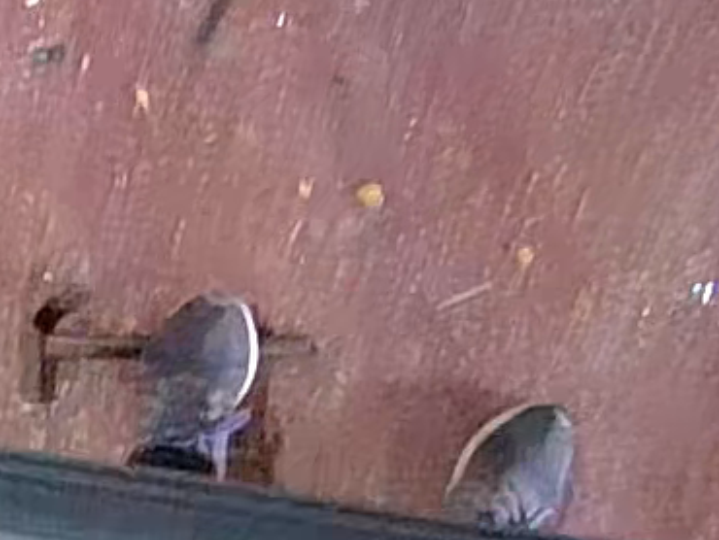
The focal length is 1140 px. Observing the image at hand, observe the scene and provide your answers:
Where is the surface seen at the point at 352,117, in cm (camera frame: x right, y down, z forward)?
(-0.7, -15.6, 116.2)

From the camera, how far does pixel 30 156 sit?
3.723 ft

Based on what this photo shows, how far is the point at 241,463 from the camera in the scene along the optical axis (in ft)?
3.894

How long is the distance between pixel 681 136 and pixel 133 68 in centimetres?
56.6

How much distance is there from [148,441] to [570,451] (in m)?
0.441

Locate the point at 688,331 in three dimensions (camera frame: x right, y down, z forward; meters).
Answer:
(0.349, 0.064, 1.230)

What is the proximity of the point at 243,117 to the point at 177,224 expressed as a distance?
128 mm

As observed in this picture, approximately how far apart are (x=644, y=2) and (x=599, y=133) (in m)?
0.137

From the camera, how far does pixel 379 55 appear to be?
1.155 meters

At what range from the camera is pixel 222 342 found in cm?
111.6

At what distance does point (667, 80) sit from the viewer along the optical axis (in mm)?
1177

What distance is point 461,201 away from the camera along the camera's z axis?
118.5cm

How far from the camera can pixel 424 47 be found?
1159 millimetres

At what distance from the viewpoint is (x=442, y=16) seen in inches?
45.45

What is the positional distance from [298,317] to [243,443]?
142 millimetres

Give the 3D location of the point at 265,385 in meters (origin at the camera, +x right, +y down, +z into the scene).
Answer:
(-0.098, 0.119, 1.186)

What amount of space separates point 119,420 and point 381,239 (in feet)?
1.083

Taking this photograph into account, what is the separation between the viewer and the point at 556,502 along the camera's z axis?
1.206 meters
